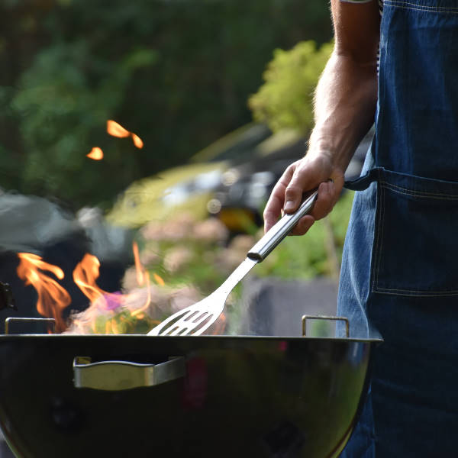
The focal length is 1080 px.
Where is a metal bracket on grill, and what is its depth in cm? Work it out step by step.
Location: (125, 373)
Endpoints: (74, 375), (185, 370)
Span in the image = √((185 - 74)² + (375 - 370)²) = 111 px
Actual span ≈ 16.0 cm
Distance = focal length × actual span / span in the image = 1080 × 16.0 / 111 = 155.7 cm
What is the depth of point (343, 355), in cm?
159.9
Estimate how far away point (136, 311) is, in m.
2.189
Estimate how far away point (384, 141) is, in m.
1.895
